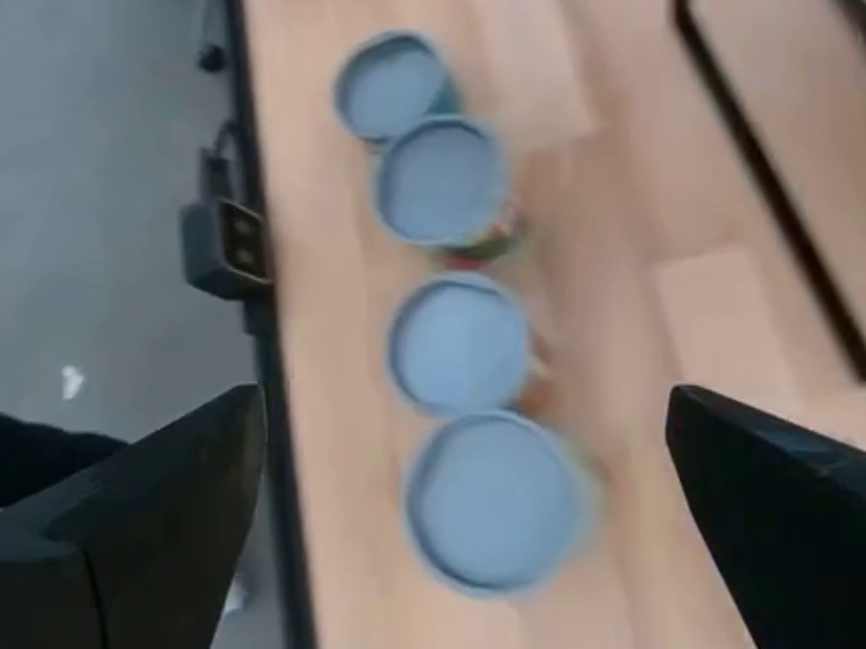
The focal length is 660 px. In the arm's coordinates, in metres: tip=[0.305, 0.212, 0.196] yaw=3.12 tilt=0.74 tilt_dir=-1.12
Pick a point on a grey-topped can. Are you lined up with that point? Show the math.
Grey-topped can: at (394, 86)
Where the gripper would land, going straight down: (620, 459)
Error right in the picture ~ -0.098 m
Error up in the picture ~ 0.199 m
Picture right, in the arm's axes = (cos(yaw), sin(yaw)) = (cos(3.12), sin(3.12)) = (-1.000, 0.022)
Picture up, in the arm's axes = (-sin(yaw), cos(yaw)) = (-0.022, -1.000)
Move = error right * picture right + error up * picture up = -0.098 * (-1.000, 0.022) + 0.199 * (-0.022, -1.000) = (0.094, -0.201) m
New position = tip + move = (0.305, 0.212) + (0.094, -0.201) = (0.399, 0.011) m
Length of the move = sqrt(0.094**2 + (-0.201)**2) = 0.222 m
Lined up (within 0.02 m)? 0.222 >= 0.02, so no
